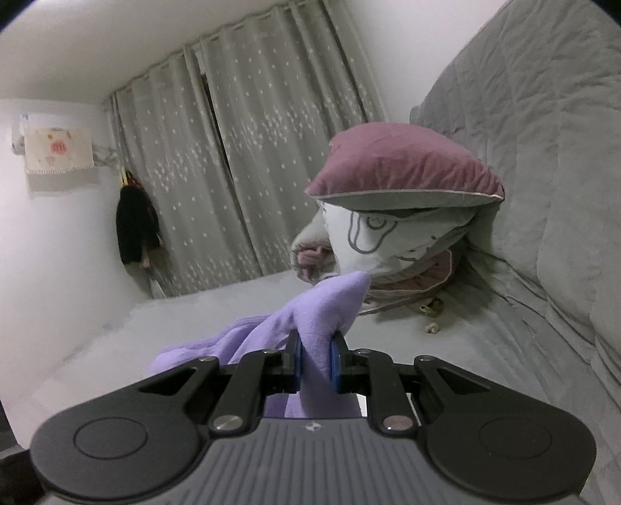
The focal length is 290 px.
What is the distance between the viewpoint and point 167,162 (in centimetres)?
248.3

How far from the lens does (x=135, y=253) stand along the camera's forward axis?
99.82 inches

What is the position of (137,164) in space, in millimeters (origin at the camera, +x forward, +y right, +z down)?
(2534, -1848, -1118)

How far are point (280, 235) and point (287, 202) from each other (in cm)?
29.8

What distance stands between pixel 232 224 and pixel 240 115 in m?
1.013

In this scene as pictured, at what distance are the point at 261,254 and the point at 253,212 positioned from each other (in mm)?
384

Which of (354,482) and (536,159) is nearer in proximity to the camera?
(354,482)

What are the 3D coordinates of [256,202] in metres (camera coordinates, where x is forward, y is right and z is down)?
(2.502, -0.493, -0.593)

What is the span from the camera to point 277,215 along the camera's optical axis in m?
2.493

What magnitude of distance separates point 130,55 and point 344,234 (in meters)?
2.864

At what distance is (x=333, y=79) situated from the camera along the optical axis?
2084 millimetres

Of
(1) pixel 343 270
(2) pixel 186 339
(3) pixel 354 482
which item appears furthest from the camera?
(2) pixel 186 339

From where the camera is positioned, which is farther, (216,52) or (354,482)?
(216,52)

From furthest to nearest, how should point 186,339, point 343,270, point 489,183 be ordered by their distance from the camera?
point 186,339, point 343,270, point 489,183

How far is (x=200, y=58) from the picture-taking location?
2.142m

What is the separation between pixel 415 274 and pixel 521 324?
1.205 feet

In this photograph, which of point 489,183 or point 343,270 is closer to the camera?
point 489,183

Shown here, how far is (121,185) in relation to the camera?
2623 mm

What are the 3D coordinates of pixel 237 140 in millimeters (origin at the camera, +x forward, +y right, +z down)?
(2340, -659, -1152)

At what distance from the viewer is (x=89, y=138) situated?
204.1cm

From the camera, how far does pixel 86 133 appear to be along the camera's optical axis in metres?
1.997

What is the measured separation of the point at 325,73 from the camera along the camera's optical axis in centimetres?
207.4

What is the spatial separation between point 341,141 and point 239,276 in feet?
7.207
